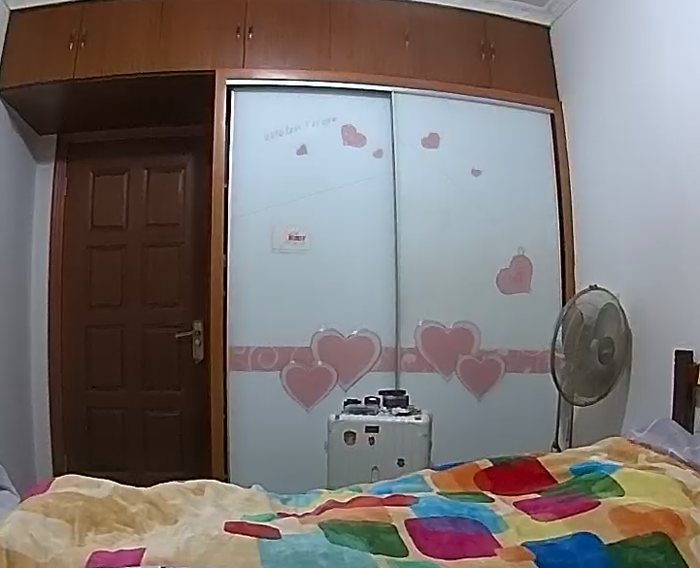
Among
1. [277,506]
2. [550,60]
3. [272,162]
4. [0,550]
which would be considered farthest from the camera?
[550,60]

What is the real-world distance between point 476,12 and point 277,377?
6.313ft

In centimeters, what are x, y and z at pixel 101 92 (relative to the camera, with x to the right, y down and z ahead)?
(-108.3, -91.3, 245.3)

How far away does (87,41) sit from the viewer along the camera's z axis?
230.7 cm

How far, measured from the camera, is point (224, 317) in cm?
228.8

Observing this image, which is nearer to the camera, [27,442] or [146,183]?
[27,442]

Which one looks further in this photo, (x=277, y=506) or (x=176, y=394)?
(x=176, y=394)

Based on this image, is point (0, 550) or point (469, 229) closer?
point (0, 550)

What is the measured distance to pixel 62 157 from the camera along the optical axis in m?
2.85

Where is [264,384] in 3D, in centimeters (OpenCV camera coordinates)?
(-33.5, 39.0, 230.6)

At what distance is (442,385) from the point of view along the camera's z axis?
2.39 metres

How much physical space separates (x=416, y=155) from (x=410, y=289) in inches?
22.61

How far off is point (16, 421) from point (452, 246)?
2121 mm

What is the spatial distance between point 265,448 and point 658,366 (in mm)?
1527

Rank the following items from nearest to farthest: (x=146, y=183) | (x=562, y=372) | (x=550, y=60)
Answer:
(x=562, y=372)
(x=550, y=60)
(x=146, y=183)

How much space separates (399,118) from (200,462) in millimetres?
1864

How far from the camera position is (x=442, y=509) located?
1058 mm

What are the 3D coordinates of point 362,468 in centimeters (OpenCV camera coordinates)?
(4.6, 61.2, 192.9)

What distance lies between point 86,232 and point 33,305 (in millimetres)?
459

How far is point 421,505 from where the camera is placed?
107.3 centimetres

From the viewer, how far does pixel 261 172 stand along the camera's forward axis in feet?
7.87

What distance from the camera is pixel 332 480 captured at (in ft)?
6.44

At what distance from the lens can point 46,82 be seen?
2263mm
